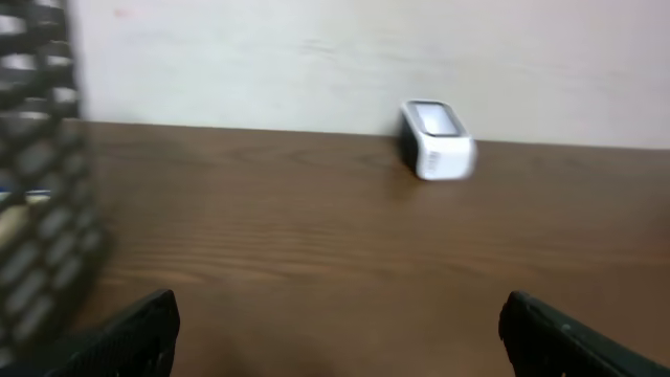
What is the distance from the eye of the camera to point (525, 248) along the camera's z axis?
0.40 meters

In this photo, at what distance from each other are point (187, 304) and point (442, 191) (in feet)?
1.18

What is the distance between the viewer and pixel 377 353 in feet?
0.88

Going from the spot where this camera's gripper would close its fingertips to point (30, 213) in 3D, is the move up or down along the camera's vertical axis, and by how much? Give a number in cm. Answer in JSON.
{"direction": "up", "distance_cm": 2.0}

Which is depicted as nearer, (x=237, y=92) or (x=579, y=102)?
(x=237, y=92)

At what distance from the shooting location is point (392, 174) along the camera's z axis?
517mm

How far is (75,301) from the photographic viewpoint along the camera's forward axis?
0.853 feet

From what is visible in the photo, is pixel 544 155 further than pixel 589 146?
No

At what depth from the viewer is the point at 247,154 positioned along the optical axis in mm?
515

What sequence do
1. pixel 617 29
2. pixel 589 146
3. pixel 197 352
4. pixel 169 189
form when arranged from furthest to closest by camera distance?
pixel 589 146
pixel 617 29
pixel 169 189
pixel 197 352

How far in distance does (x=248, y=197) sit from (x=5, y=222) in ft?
0.83

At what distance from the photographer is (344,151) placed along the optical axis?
0.56m

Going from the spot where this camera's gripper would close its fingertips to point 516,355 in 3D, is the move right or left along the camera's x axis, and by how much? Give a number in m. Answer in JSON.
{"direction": "right", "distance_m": 0.047}

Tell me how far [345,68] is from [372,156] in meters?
0.15

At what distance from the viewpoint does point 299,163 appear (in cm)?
50.9

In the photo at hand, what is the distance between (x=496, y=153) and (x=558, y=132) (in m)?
0.18

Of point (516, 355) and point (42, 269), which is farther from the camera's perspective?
point (42, 269)

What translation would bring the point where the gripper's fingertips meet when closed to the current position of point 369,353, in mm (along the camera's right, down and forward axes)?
(26, 96, 171)

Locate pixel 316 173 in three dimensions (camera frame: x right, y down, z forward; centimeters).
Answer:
(-3.0, -2.3, 49.0)

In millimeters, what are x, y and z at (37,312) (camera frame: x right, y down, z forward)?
(-189, 78, 212)

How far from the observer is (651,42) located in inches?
24.75

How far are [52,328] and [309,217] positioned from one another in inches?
9.62

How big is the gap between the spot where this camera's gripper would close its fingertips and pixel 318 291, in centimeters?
22.5

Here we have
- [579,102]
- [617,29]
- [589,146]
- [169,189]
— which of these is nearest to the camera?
[169,189]

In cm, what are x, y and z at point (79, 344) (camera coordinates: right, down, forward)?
(-5.0, 3.0, 6.5)

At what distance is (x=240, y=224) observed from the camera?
1.237 feet

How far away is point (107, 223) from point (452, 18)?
0.57 metres
